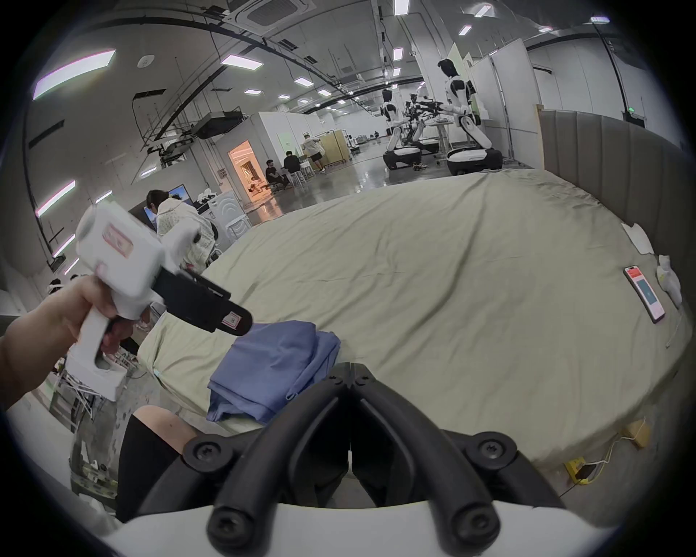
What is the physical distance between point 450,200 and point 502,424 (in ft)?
2.335

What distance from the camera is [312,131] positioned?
673.8 centimetres

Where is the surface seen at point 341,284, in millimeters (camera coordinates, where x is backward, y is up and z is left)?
(-476, -14, 14)

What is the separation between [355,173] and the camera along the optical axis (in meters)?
4.516

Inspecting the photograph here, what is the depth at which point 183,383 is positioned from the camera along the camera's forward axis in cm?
35.9

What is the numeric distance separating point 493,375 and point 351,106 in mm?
8697

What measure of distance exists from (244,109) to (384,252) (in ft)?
30.861

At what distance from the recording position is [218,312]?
199 mm

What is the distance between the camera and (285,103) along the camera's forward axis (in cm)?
596.0

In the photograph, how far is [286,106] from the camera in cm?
603.3

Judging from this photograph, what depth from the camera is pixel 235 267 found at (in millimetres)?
830

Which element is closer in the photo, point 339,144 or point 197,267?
point 197,267

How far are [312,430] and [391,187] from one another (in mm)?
1125

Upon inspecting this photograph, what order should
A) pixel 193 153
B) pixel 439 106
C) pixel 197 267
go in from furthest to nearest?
pixel 193 153 > pixel 439 106 > pixel 197 267

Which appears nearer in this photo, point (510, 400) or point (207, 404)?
point (510, 400)

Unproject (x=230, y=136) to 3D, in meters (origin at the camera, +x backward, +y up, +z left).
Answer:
(-5.704, 5.296, 4.406)

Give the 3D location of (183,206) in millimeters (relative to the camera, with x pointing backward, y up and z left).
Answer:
(-1176, 544, 1238)

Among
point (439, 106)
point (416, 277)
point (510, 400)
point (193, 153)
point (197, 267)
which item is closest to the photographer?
point (510, 400)

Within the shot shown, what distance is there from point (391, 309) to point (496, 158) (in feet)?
8.589

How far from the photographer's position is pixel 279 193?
20.271 ft

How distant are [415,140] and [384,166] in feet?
3.884

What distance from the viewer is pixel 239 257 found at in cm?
92.5

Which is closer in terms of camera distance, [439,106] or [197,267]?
[197,267]
